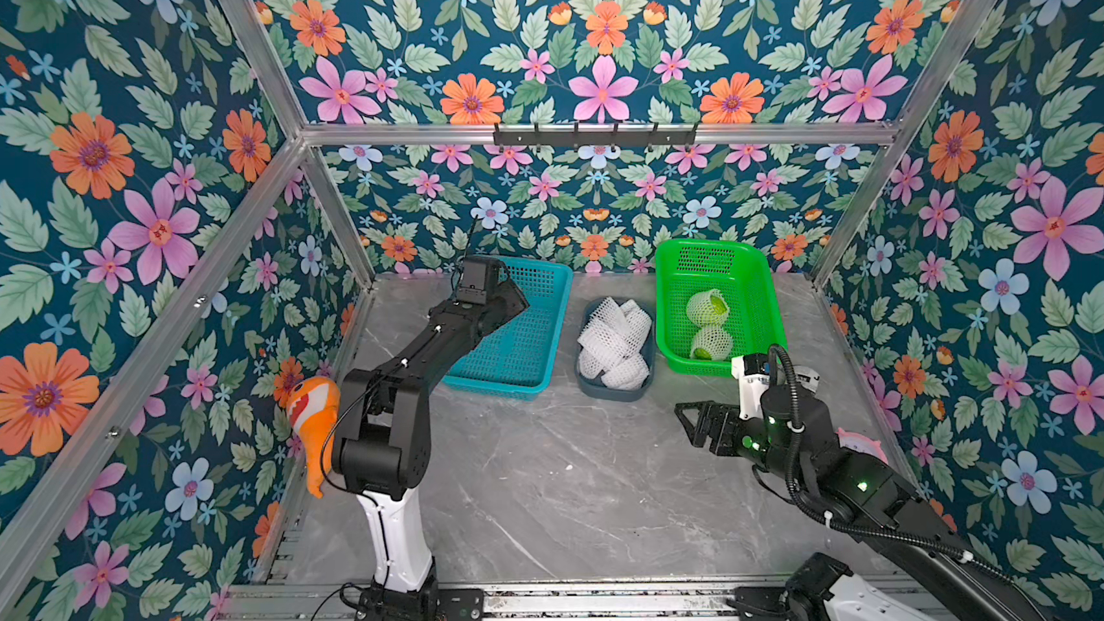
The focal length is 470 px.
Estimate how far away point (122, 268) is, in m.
0.602
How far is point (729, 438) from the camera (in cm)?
64.4
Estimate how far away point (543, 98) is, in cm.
90.6
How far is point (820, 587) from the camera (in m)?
0.648
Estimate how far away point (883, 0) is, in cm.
78.3
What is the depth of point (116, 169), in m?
0.593
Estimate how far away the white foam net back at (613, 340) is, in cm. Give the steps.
True size ≈ 19.9 cm
Edges: (612, 384), (614, 297)
Size in the image = √((614 − 612)² + (384 − 297)²) = 87 px
Depth = focal length × true size ÷ size in the image = 470 × 19.9 ÷ 87 = 107.5 cm
